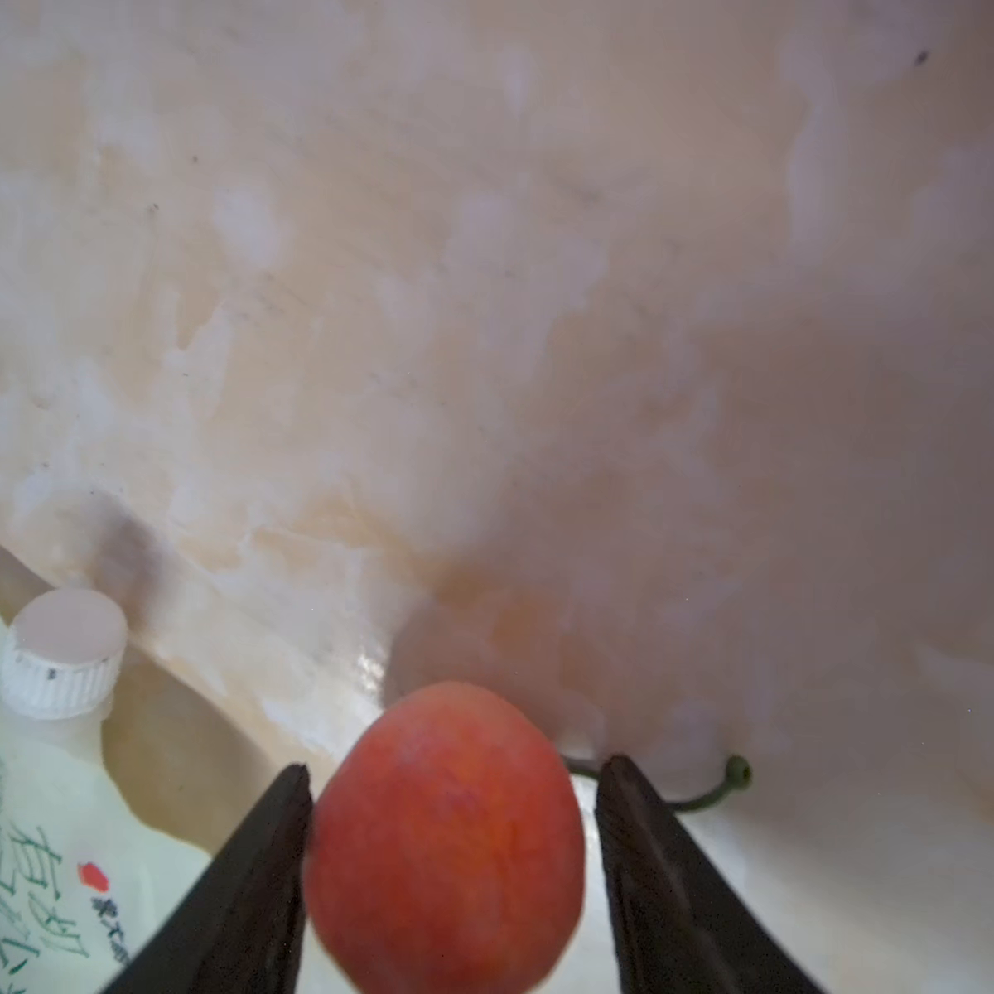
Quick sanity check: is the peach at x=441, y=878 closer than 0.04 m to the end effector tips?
Yes.
